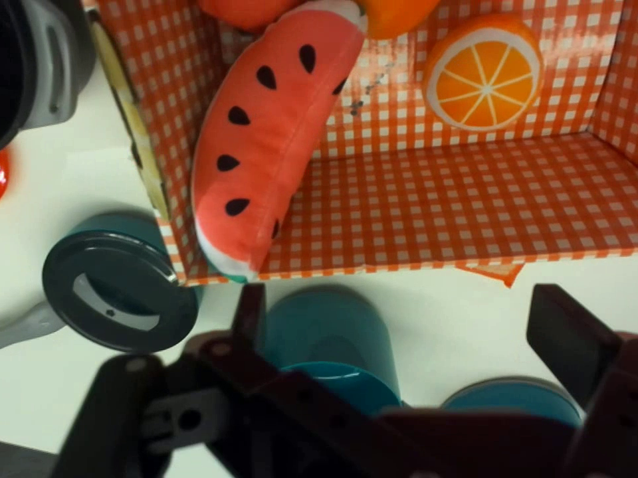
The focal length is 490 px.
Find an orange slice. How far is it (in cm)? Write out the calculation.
Pixel: (484, 76)
Endpoints: (429, 73), (541, 73)
Apparent size = 541 - 429 = 112 px
Actual size: about 5.2 cm
Depth = focal length * actual size / apparent size = 490 * 5.2 / 112 = 22.8 cm
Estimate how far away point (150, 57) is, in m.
0.209
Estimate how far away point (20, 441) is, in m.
0.512
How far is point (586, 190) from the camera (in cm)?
24.9
